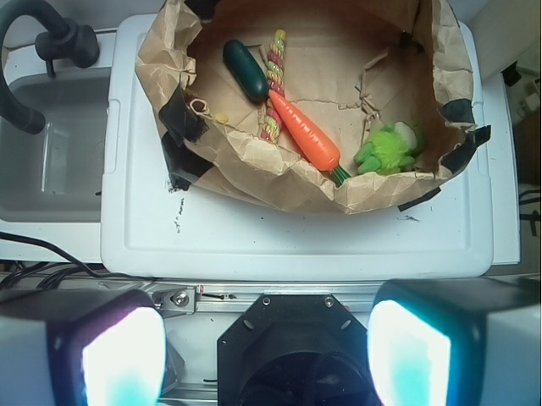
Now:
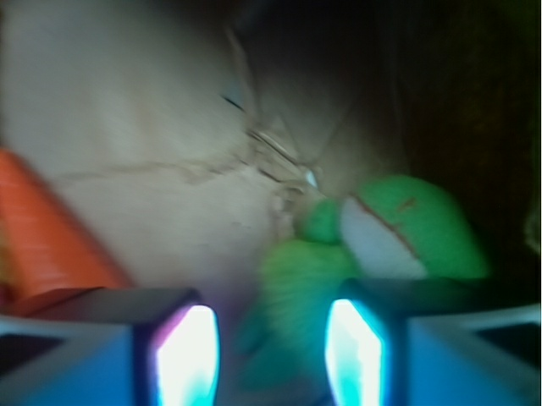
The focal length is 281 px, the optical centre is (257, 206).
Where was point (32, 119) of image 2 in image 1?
[293, 79]
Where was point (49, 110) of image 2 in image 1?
[299, 77]
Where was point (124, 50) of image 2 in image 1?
[325, 65]
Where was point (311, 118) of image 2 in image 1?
[381, 98]
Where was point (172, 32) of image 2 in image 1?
[341, 62]
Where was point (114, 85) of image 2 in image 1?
[321, 75]
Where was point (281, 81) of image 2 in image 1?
[373, 84]
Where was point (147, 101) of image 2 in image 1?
[330, 82]
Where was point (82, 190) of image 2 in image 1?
[304, 104]
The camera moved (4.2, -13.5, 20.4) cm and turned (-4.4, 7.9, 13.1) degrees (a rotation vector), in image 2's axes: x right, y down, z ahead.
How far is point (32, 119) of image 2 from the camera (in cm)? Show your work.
Same point in image 1: (293, 79)
Lens distortion: too large to triangulate
Depth ≈ 9.3 cm
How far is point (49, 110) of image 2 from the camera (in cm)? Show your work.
Same point in image 1: (299, 77)
Lens distortion: too large to triangulate
Depth ≈ 9.4 cm
